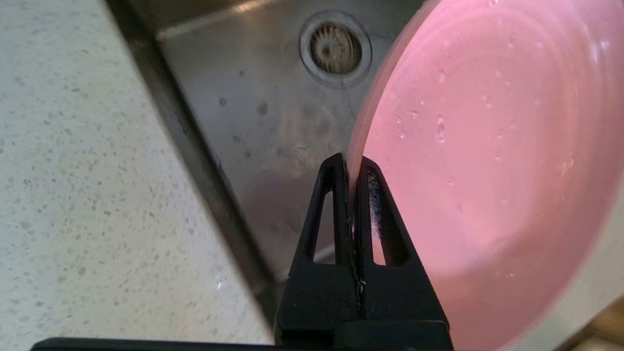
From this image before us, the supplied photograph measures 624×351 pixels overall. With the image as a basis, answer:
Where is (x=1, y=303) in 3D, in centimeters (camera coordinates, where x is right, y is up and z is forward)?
(-18.6, -7.7, 19.6)

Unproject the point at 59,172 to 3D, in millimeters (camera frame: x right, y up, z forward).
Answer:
(-159, 2, 206)

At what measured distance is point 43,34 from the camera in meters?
0.213

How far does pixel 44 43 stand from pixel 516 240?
1.094 feet

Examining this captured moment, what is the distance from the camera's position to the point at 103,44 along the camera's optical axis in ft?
0.726

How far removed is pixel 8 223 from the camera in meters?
0.198

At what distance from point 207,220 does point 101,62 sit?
5.01 inches

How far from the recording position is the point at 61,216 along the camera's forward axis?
20.5 centimetres

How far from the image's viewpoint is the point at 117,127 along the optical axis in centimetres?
21.7

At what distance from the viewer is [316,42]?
0.482 meters

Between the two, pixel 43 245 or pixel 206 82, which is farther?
pixel 206 82

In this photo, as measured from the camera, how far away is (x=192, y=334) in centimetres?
21.9

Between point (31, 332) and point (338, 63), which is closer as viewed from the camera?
point (31, 332)

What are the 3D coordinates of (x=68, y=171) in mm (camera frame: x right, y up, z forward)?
(-155, 2, 208)

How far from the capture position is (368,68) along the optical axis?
1.650ft

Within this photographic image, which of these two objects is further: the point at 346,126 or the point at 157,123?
the point at 346,126

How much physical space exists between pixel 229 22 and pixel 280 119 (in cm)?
15.0

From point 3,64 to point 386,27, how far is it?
46.6 cm

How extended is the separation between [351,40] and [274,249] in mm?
328

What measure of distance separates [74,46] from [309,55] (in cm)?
31.7

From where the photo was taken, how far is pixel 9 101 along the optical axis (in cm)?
20.4
